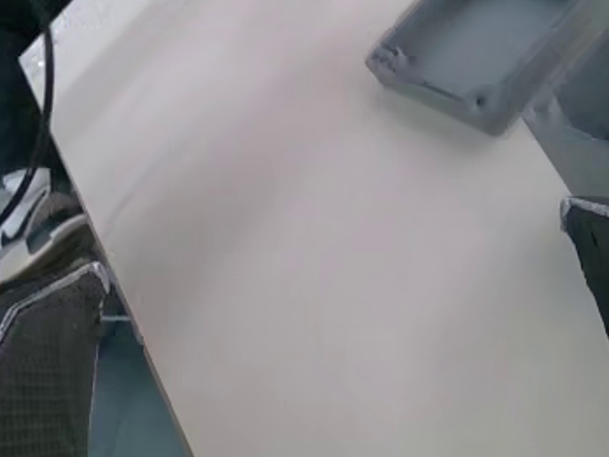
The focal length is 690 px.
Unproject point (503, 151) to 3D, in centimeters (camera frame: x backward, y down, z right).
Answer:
(-24.6, -2.7, 7.1)

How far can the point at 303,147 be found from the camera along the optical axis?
1.021ft

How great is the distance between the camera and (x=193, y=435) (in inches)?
9.81

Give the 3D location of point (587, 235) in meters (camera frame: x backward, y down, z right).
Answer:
(-0.097, 0.001, 0.040)

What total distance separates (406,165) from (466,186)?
1.19 inches

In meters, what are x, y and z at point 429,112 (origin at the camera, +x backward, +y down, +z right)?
(-0.278, -0.047, 0.051)

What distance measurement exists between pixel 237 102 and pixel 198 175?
49 millimetres

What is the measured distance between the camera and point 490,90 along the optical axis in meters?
0.256

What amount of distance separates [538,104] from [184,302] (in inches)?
6.78

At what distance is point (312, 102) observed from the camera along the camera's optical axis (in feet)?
1.071

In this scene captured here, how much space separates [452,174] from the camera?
0.253 meters

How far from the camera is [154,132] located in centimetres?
39.9

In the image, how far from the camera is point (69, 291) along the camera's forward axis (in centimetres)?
9.1

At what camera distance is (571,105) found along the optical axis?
0.663ft

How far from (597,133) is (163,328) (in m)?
0.186

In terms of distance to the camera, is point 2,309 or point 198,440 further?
point 198,440

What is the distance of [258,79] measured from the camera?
36.9 centimetres

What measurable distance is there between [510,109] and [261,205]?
0.370 feet

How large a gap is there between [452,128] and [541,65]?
1.56 inches
